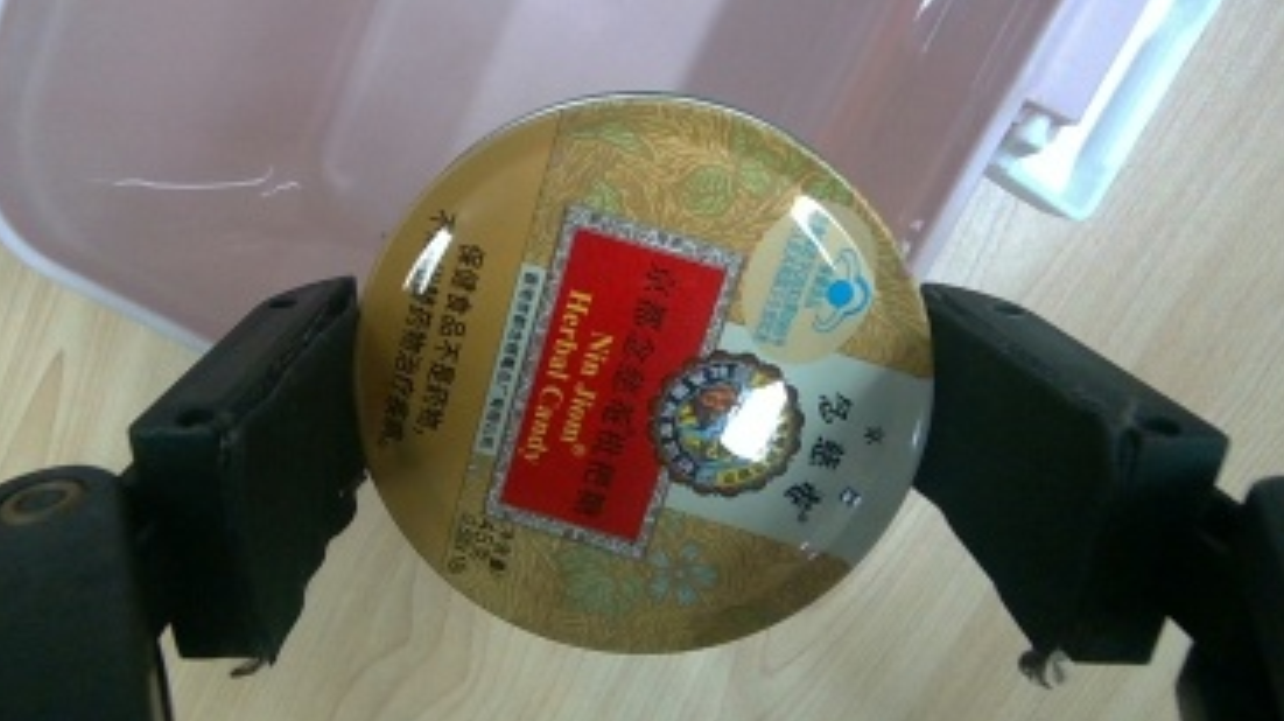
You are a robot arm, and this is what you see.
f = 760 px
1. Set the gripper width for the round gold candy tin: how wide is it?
6.7 cm.
